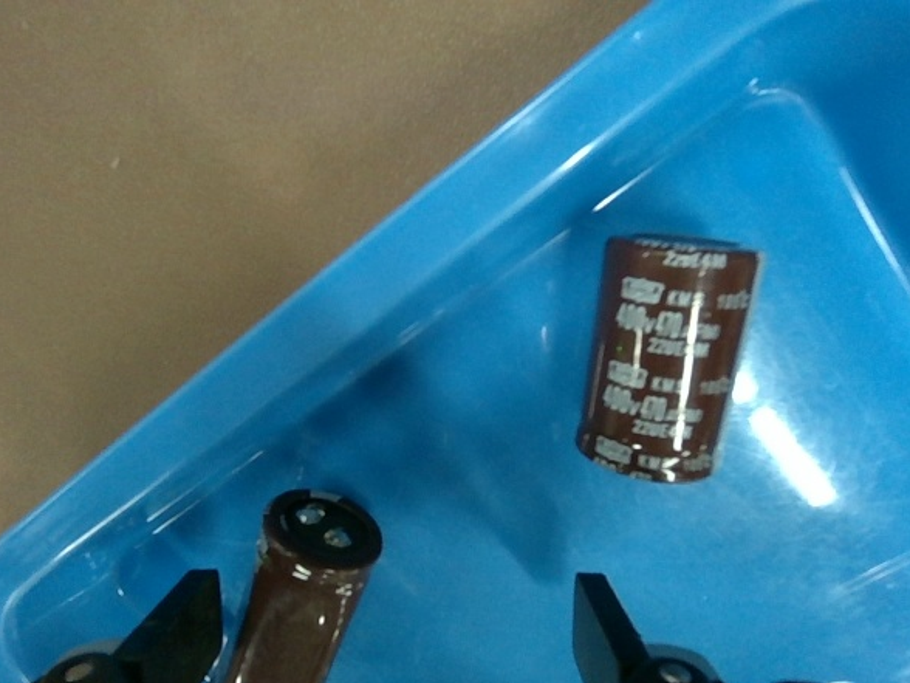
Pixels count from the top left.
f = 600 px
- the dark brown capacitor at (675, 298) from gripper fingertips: 10.9 cm
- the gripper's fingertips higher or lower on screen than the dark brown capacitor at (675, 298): lower
